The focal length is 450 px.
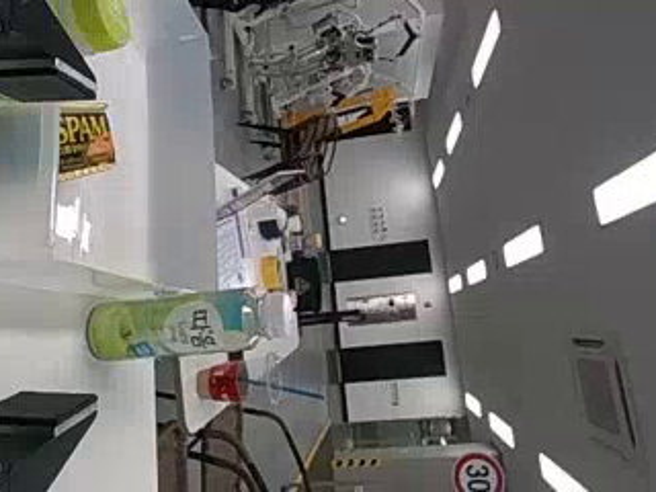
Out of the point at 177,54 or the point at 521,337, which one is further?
the point at 521,337

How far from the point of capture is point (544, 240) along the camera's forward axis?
4.227m

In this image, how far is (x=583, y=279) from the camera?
3.595m

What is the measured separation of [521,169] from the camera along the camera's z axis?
15.110 feet

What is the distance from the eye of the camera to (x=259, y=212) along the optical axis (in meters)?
1.364

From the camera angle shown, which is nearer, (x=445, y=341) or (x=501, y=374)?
(x=501, y=374)

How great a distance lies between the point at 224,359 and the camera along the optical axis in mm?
1029

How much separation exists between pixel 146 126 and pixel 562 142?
3885 millimetres

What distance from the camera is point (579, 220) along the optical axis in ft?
11.763

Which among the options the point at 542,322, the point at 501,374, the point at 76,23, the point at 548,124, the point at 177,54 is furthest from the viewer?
the point at 501,374

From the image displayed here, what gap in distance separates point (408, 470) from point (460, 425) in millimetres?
3373

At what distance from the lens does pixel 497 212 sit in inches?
212.00

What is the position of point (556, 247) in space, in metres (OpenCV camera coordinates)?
(1.992, 0.009, 3.992)

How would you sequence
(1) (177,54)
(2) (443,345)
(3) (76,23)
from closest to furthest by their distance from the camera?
(3) (76,23) < (1) (177,54) < (2) (443,345)

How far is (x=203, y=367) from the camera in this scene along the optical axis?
89.8cm

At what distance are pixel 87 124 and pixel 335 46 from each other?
3838mm

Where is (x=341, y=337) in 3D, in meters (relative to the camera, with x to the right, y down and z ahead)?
(0.245, 1.772, 8.680)

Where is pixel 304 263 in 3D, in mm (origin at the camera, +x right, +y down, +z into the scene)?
(-101, 73, 1865)

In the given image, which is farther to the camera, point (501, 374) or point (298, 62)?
point (501, 374)

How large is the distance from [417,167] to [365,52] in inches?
201.61

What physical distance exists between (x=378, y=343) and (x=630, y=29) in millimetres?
6681

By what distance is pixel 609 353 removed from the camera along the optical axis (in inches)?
130.28

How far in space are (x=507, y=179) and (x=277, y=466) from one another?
383.2 centimetres
